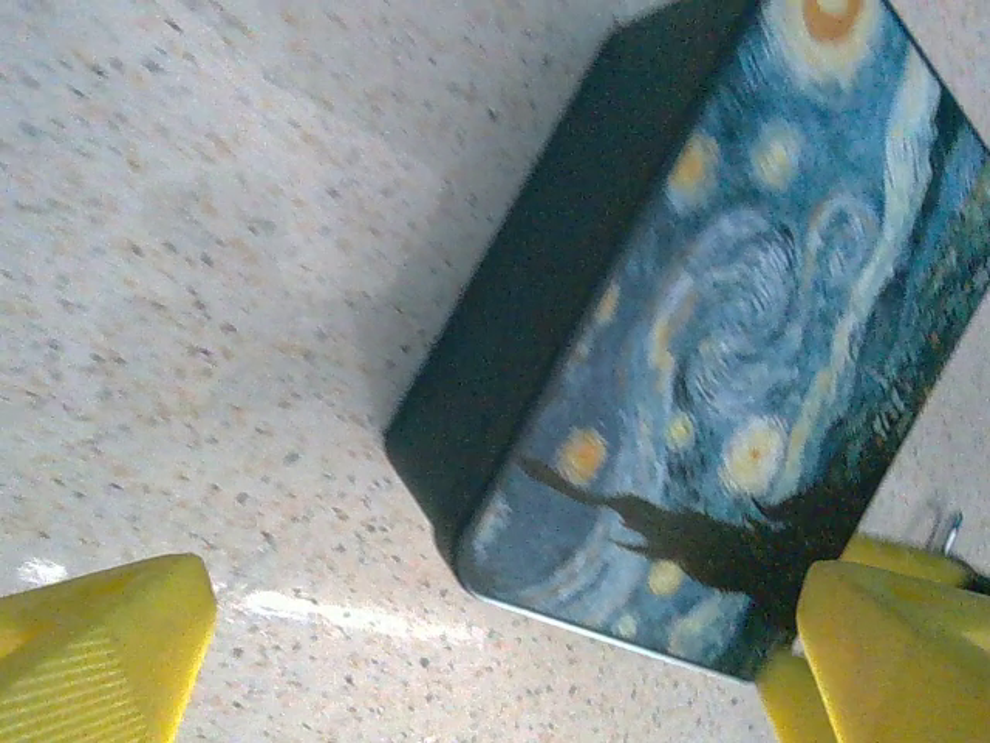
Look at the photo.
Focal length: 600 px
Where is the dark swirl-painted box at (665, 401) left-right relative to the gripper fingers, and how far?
My estimate is 4 cm right.
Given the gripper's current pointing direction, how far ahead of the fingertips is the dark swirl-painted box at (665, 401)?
Approximately 6 cm.
